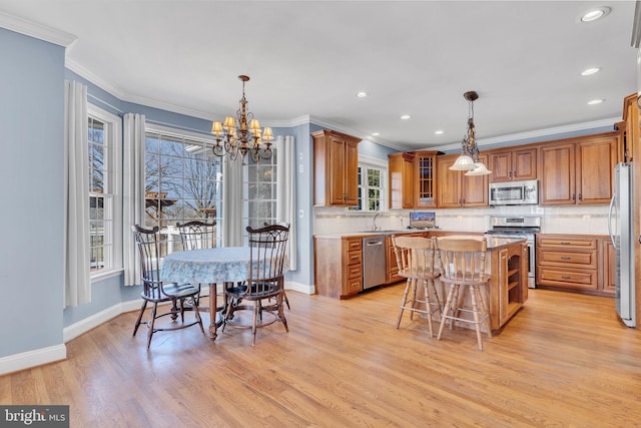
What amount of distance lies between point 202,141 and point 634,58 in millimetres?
4956

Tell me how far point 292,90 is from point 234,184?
5.64 ft

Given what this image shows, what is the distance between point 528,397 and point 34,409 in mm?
3072

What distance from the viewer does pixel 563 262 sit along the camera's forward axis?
4945 millimetres

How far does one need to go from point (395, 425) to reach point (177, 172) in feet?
13.1

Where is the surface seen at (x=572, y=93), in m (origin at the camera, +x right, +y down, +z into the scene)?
(3.04, -1.45, 3.89)

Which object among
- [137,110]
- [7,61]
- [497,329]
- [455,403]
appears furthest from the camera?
[137,110]

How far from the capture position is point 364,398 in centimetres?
207

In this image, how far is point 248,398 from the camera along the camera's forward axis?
2080 millimetres

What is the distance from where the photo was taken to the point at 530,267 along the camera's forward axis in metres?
5.20

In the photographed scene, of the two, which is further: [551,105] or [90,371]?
[551,105]

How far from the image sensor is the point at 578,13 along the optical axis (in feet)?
7.71

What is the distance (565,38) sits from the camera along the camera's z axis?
2678mm

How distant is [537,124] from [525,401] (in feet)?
15.6

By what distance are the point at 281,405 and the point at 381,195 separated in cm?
511

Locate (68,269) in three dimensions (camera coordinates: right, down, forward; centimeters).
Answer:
(-230, 50, 295)

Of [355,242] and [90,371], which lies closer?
[90,371]

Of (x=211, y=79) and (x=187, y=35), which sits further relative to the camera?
(x=211, y=79)

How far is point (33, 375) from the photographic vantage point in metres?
2.38

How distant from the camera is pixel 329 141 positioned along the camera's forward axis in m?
4.88

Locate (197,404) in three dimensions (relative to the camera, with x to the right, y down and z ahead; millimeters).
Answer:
(-764, 1184, 2012)

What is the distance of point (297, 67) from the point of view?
3.23 m

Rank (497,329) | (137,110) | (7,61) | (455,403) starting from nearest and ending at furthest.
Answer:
(455,403)
(7,61)
(497,329)
(137,110)
